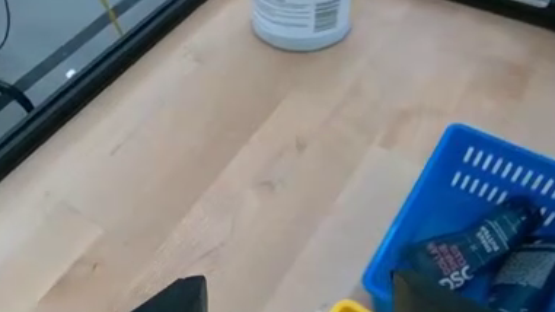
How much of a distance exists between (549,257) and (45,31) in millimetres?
2060

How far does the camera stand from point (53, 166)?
401 mm

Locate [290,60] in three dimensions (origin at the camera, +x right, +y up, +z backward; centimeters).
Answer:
(1.2, 9.4, -48.3)

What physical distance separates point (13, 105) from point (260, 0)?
1463 millimetres

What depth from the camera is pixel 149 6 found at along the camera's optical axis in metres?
2.021

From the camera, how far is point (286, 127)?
42.7 centimetres

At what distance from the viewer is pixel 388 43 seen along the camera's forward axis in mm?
498

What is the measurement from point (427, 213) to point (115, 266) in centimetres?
23.9

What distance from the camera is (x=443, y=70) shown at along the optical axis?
47.1cm

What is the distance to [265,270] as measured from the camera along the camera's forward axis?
338mm

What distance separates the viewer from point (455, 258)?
0.319 m

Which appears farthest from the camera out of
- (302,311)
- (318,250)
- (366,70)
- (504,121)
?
(366,70)

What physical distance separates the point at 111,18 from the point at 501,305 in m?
1.986

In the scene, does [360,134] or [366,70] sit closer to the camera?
[360,134]

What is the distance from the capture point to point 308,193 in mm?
381

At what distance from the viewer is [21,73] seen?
5.817ft

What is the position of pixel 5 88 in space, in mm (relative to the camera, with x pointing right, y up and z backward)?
(-837, 208, -1425)

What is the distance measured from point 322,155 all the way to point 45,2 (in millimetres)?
2076

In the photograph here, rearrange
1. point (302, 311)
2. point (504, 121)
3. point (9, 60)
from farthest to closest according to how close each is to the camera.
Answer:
point (9, 60), point (504, 121), point (302, 311)

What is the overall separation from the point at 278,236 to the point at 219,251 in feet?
0.153

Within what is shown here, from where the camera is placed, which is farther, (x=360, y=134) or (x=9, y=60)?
(x=9, y=60)

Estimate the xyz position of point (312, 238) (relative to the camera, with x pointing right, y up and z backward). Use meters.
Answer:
(0.026, -0.063, -0.355)

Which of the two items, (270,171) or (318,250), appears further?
(270,171)
